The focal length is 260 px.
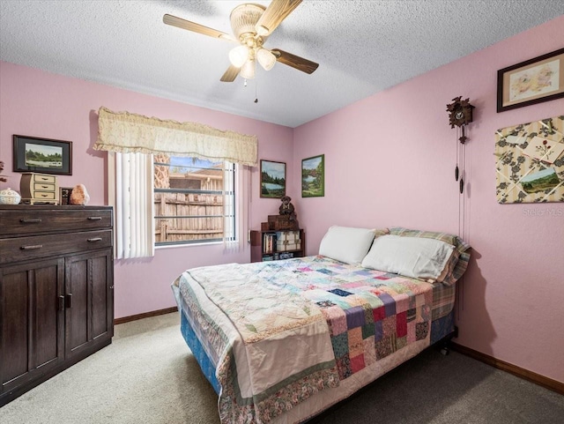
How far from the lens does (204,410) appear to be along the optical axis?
1606 mm

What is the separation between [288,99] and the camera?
3.11 meters

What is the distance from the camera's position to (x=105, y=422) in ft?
4.99

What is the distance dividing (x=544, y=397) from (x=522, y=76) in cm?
225

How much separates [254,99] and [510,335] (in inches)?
131

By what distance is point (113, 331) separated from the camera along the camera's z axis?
244 cm

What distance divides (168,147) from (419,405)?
3.29 meters

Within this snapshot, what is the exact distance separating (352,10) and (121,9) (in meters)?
1.52

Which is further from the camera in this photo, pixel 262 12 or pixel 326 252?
pixel 326 252

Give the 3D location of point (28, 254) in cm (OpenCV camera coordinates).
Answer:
(-179, 30, 183)

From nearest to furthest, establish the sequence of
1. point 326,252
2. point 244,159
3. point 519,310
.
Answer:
point 519,310, point 326,252, point 244,159

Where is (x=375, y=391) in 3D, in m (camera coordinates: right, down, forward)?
(0.64, 1.23, 1.77)

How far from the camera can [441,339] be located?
7.08 ft

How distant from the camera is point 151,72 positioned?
2.51 metres

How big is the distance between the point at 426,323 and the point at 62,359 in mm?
2783

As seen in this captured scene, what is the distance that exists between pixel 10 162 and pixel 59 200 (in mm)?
583

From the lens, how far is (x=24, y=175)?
81.2 inches

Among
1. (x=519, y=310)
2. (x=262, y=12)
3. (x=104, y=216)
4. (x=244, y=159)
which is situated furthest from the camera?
(x=244, y=159)

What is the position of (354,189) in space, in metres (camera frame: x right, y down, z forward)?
(0.91, -0.29, 3.23)

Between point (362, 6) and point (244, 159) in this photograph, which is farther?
point (244, 159)

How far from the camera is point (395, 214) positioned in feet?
9.13

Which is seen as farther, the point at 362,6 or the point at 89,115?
the point at 89,115

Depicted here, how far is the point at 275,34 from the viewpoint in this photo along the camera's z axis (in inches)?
77.0
